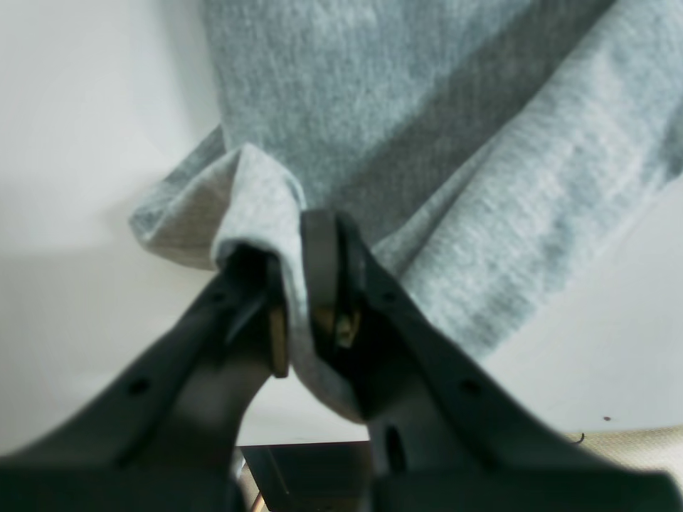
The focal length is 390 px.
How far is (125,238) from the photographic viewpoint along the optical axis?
6.84 inches

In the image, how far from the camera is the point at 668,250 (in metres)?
0.139

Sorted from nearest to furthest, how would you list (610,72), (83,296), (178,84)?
(610,72)
(178,84)
(83,296)

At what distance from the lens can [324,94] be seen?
0.391 feet

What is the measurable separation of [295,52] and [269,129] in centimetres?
2.4

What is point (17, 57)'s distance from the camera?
14.7cm

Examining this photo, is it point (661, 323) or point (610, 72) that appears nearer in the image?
point (610, 72)

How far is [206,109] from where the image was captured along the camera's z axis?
0.143 m

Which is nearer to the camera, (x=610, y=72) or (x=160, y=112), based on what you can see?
(x=610, y=72)

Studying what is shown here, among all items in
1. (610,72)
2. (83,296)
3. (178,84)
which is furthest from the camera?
(83,296)

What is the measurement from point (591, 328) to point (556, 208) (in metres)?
0.065

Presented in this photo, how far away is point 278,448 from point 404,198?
159 mm

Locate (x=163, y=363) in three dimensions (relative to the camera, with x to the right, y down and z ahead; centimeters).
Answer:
(-3.1, 1.9, 6.4)

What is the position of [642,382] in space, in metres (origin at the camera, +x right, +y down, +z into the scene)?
(0.120, 0.051, 0.162)

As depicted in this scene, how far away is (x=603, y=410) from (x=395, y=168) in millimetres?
138

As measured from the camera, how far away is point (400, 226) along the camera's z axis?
0.134m

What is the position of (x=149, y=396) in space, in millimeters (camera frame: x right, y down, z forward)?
(-30, 22, 58)

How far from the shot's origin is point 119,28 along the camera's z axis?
136mm

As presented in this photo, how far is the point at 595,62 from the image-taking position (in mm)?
108

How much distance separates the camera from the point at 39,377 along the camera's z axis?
233 mm

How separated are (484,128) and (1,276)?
9.93 inches

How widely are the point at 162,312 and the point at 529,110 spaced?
17.6 centimetres
